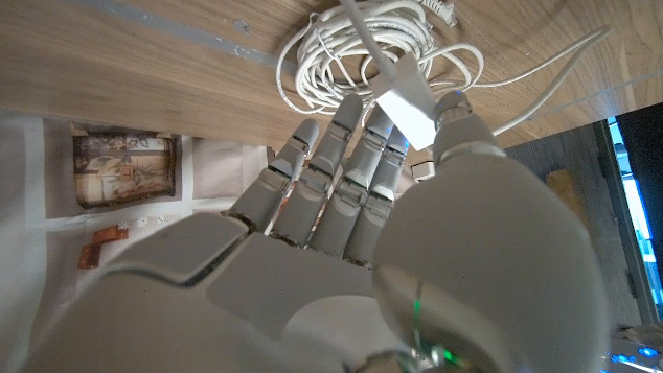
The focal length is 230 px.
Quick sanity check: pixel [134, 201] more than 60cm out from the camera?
nope
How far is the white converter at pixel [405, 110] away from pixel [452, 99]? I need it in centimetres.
2.1cm
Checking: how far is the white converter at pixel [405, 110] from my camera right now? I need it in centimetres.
11.8cm
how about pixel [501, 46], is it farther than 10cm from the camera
yep
